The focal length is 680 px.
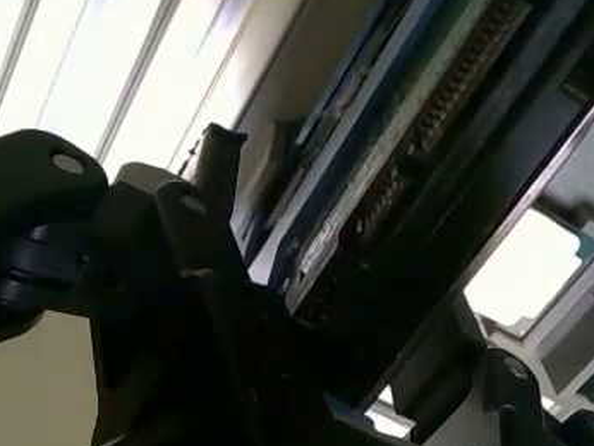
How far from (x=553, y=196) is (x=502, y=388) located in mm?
151

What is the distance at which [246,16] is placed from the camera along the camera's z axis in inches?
9.04

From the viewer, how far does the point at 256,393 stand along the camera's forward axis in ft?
0.257

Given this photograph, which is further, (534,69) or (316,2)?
(316,2)

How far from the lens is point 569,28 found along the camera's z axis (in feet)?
0.244

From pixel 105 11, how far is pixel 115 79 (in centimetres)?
2.3

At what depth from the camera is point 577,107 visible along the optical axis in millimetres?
78

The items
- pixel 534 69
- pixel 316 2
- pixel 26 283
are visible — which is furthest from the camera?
pixel 316 2

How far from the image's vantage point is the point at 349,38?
0.746 feet

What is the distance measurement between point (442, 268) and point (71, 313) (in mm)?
56

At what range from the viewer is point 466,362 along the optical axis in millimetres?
124

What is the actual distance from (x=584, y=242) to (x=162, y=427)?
0.667 feet

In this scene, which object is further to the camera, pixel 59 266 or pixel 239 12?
pixel 239 12

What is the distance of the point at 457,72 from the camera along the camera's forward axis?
3.17 inches

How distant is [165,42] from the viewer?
9.25 inches

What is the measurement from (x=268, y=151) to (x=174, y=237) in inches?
4.79

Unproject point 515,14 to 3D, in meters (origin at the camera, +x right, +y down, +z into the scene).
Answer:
(0.024, -0.023, 0.075)

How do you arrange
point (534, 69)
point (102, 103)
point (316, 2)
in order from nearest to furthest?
point (534, 69)
point (316, 2)
point (102, 103)

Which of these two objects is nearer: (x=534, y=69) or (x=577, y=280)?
(x=534, y=69)

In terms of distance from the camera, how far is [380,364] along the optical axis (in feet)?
0.323

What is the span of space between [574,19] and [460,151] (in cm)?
1.9

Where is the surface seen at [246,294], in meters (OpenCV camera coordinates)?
(-0.007, 0.010, 0.096)

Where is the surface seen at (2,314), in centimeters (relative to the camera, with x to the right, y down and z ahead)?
(-4.2, 1.3, 9.7)
